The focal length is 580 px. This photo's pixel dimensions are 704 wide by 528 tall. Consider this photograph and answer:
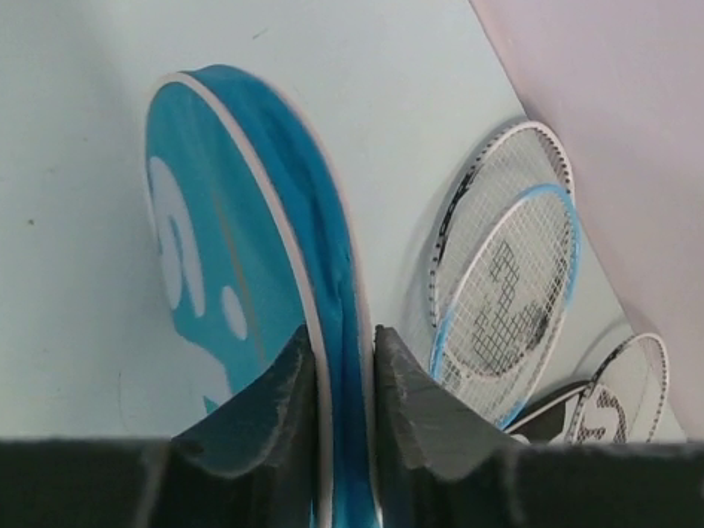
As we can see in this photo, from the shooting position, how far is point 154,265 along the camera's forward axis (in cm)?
32.1

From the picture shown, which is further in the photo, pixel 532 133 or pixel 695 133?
pixel 532 133

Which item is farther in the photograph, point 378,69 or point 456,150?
point 456,150

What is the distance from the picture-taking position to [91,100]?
28.9cm

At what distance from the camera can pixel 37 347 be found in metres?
0.29

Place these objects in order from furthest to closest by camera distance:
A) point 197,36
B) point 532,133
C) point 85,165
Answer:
point 532,133 → point 197,36 → point 85,165

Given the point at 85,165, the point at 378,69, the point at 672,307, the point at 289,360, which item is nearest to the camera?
the point at 289,360

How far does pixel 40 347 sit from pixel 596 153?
0.47 metres

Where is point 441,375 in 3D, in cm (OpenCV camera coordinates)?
(7.4, 9.3, 48.2)

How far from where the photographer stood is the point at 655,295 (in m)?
0.66

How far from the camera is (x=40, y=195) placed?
0.28 metres

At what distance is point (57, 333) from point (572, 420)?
1.755 ft

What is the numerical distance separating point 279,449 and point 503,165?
0.47 metres

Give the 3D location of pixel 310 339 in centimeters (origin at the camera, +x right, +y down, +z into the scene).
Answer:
(-0.9, 1.7, 12.8)

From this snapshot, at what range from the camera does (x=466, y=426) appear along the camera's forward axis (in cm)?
8.3

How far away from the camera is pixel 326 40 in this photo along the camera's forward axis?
1.230ft

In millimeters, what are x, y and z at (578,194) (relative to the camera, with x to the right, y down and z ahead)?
(231, -72, 592)

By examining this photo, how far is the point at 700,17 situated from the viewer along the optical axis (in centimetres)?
38.0

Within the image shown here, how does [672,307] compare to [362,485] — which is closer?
[362,485]

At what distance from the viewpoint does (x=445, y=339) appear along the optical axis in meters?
0.48

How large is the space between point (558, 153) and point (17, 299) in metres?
0.47

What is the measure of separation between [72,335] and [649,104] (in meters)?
0.44

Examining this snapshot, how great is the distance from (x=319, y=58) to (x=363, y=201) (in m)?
0.10
